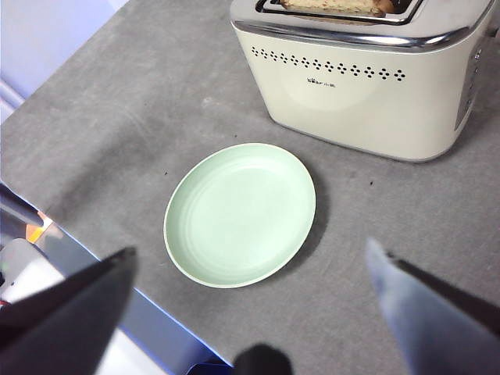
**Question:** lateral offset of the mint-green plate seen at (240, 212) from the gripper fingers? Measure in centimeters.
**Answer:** 2.0 to the left

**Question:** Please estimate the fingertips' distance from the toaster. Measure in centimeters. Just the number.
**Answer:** 25.6

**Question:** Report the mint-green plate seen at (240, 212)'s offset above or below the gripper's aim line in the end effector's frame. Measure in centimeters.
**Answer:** 12.4 down

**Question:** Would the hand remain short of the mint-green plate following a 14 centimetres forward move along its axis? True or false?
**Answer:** true

